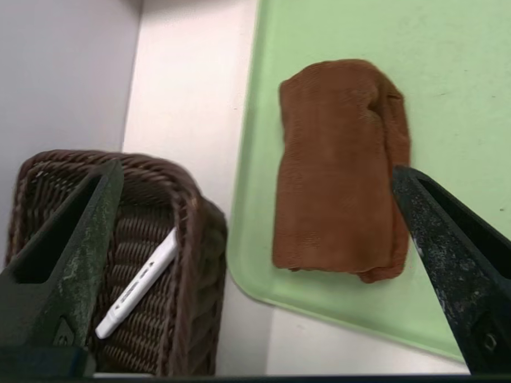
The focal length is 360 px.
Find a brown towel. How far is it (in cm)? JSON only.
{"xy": [341, 233], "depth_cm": 19.8}
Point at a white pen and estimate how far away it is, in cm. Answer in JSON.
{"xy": [157, 262], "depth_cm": 31.3}
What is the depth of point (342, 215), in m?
0.199
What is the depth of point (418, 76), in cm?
23.8
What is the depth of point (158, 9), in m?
0.393
